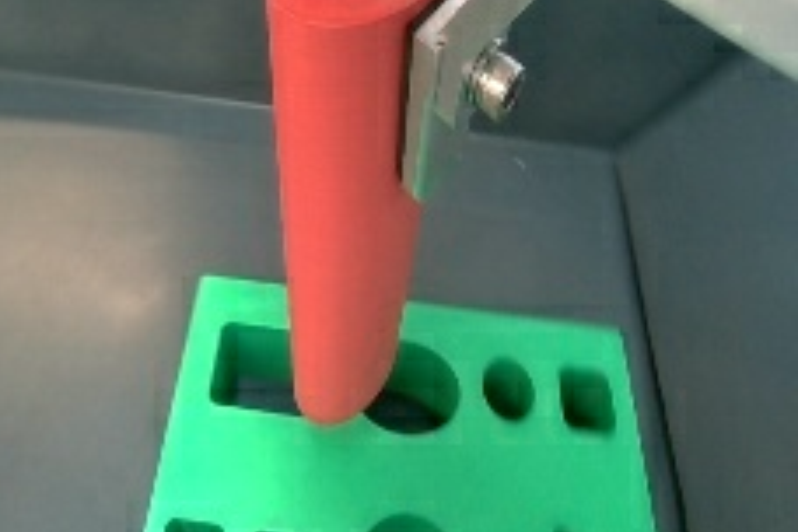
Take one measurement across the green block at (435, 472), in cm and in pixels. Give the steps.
True size ≈ 22.8 cm
Edges: (159, 472), (642, 472)
Apparent size = 642 − 159 = 483 px
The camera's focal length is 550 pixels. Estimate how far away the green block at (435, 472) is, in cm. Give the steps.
Distance from the camera = focal length × true size / apparent size = 550 × 22.8 / 483 = 26.0 cm
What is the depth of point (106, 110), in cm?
42.6
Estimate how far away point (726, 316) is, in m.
0.31
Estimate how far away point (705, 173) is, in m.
0.35
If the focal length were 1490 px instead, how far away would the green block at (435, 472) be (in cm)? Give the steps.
Distance from the camera = focal length × true size / apparent size = 1490 × 22.8 / 483 = 70.3 cm
